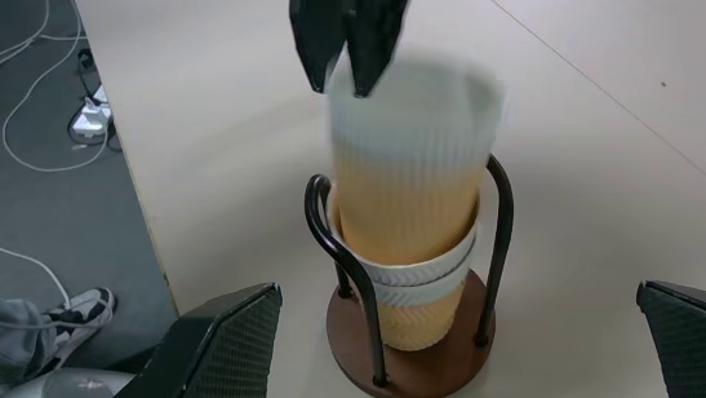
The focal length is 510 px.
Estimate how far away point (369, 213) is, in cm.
20.4
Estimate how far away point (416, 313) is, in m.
0.247
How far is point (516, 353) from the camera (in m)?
0.305
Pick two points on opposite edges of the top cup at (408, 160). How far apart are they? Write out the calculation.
Physical span: about 5.8 cm
Opposite edges: (333, 160), (485, 160)
Span in pixels = 485 - 333 = 152 px
